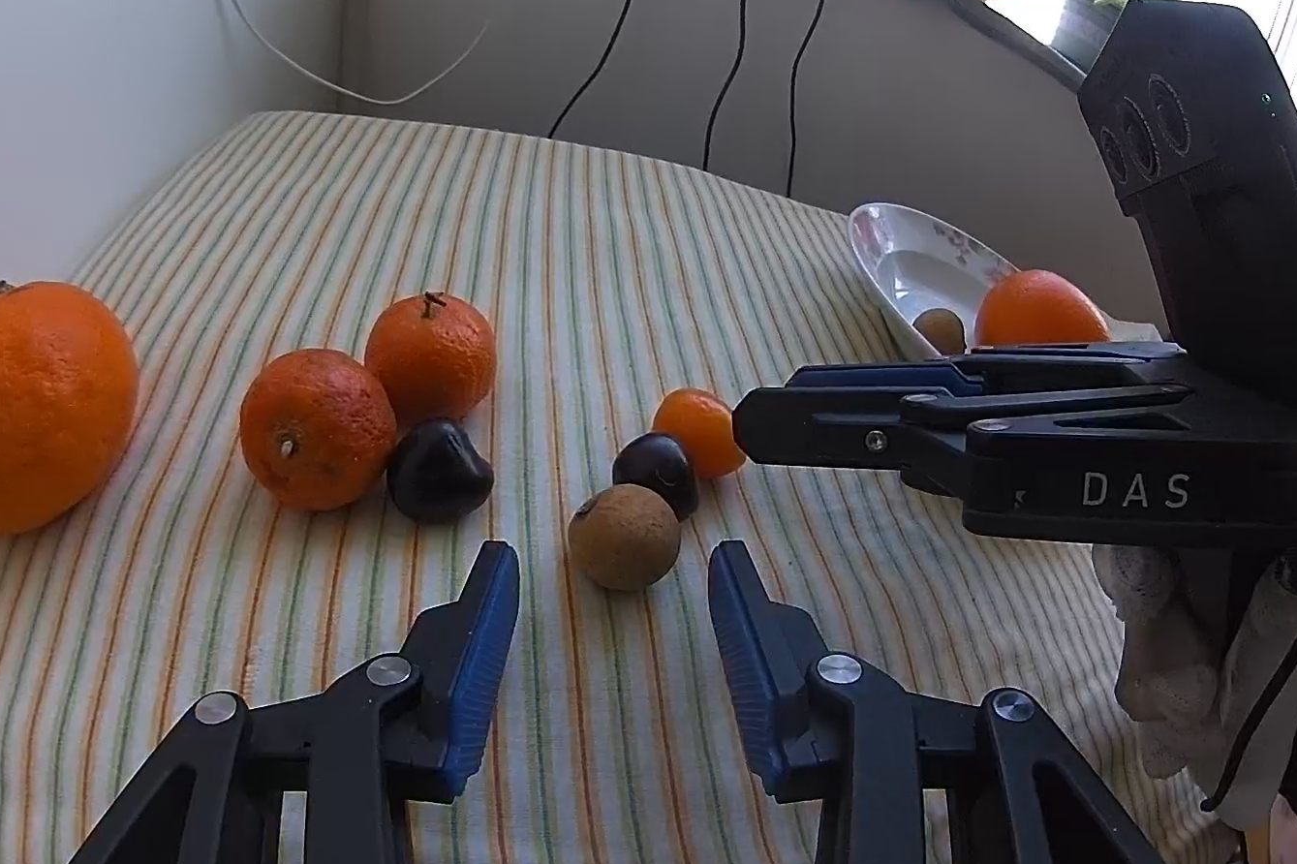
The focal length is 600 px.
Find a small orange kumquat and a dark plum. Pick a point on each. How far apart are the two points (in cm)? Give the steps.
Small orange kumquat: pixel (696, 427), depth ~ 16.4 cm
Dark plum: pixel (656, 468), depth ~ 14.9 cm
Offset across the image ~ 1.6 cm
Depth offset = 16.4 - 14.9 = 1.5 cm
Straight-line distance = sqrt(offset across the image**2 + depth offset**2) = sqrt(1.6**2 + 1.5**2) = 2.2 cm
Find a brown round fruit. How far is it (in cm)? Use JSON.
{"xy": [624, 539], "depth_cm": 12.9}
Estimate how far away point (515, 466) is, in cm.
16.0
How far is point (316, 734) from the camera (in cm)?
6.2
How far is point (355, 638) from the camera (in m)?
0.11
